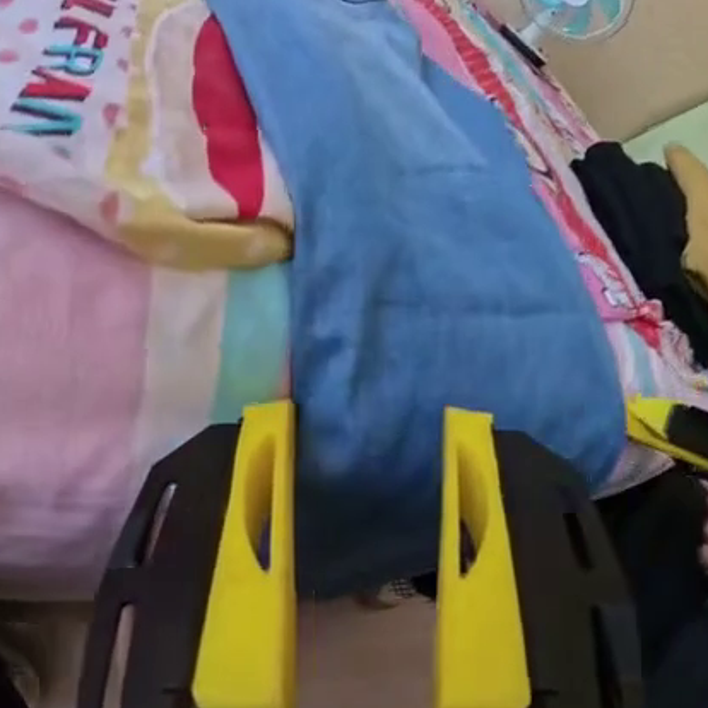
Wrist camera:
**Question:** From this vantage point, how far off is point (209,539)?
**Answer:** 0.082 metres

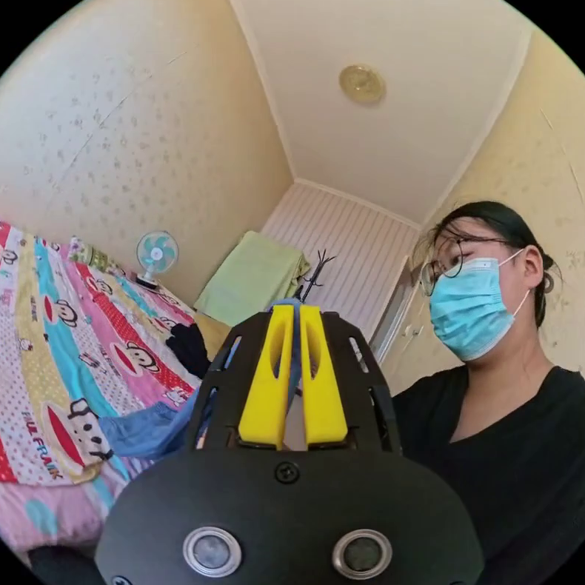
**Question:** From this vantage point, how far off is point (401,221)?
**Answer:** 2.685 metres

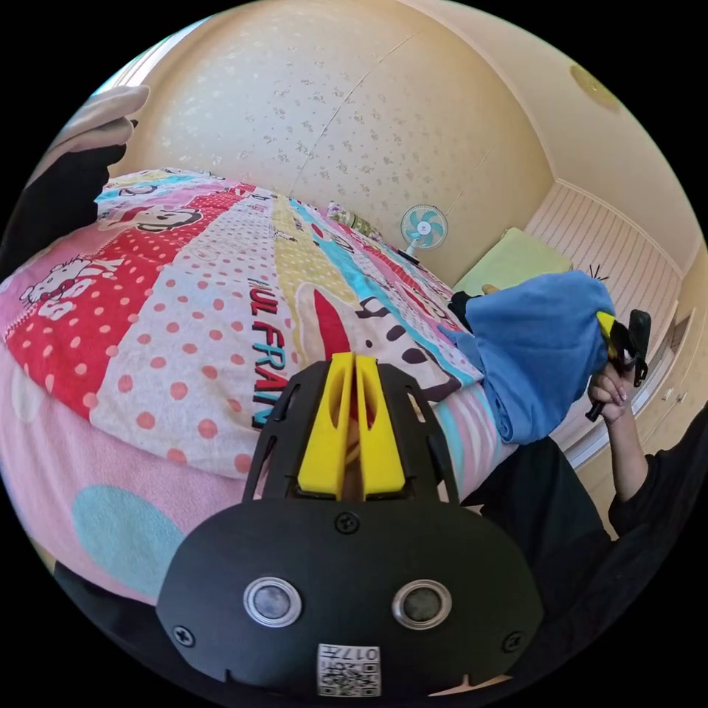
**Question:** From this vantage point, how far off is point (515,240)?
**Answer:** 1.688 metres

